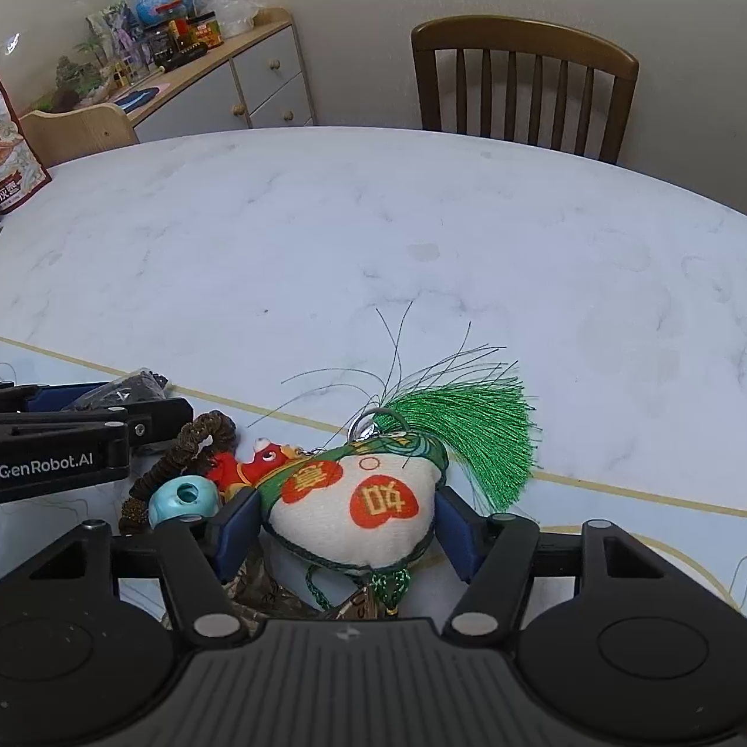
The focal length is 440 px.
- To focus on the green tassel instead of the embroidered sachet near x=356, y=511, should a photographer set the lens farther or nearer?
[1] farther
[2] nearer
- 1
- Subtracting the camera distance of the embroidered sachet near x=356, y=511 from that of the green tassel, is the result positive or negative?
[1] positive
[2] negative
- 1
